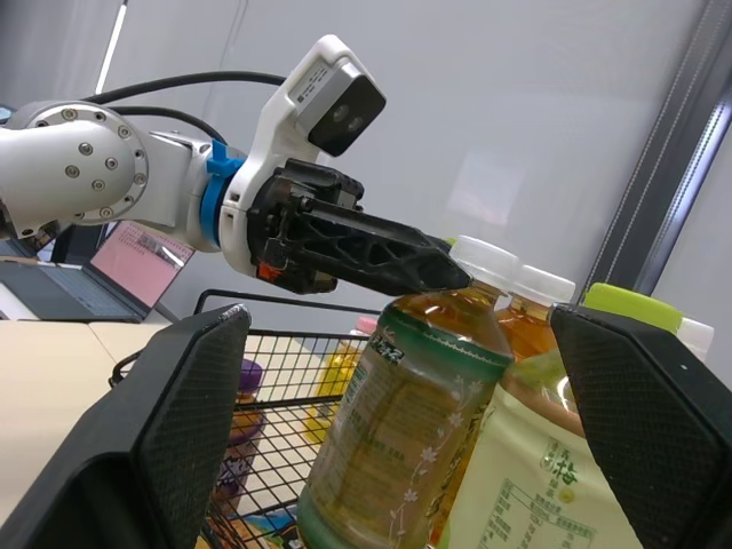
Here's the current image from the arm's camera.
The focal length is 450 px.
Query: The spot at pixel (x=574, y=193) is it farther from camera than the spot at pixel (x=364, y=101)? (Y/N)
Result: Y.
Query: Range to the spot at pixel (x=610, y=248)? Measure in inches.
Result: 27.0 inches.
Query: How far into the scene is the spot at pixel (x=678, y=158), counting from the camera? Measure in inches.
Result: 25.0 inches.
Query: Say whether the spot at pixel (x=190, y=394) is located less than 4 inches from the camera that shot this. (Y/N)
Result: Y.
